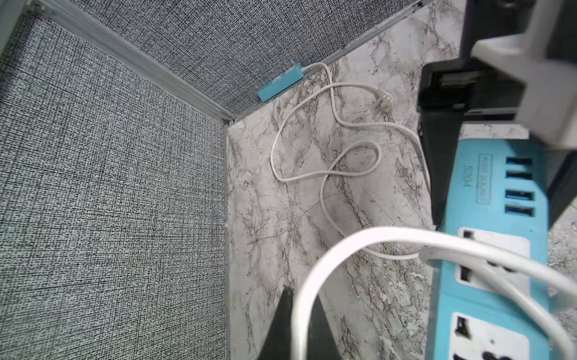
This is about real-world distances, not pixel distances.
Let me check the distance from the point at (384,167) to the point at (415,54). 0.239 metres
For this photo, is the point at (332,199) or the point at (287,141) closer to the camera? the point at (332,199)
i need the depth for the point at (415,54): 0.426 metres
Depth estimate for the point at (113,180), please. 0.434 metres
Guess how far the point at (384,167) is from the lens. 0.408 metres
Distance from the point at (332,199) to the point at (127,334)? 0.481 metres
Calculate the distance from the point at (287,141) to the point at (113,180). 0.402 metres
